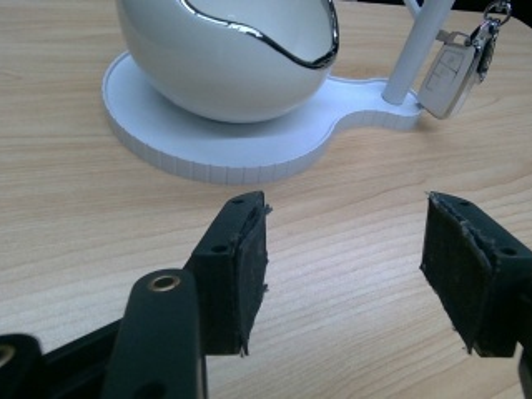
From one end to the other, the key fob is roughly 5.9 cm.
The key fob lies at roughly 28.5 cm from the camera.
